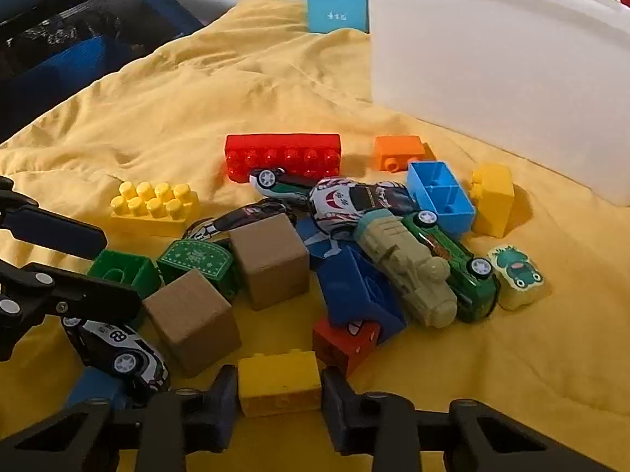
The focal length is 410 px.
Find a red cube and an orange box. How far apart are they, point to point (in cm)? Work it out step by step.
Red cube: at (344, 348), depth ≈ 15.3 cm
Orange box: at (392, 151), depth ≈ 24.5 cm
Difference in the image plane ≈ 11.8 cm
Depth difference = 24.5 - 15.3 = 9.2 cm
Distance = √(difference in the image plane² + depth difference²) = √(11.8² + 9.2²) = 15.0 cm
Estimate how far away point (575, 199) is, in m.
0.22
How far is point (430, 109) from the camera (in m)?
0.28
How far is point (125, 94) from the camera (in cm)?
34.8
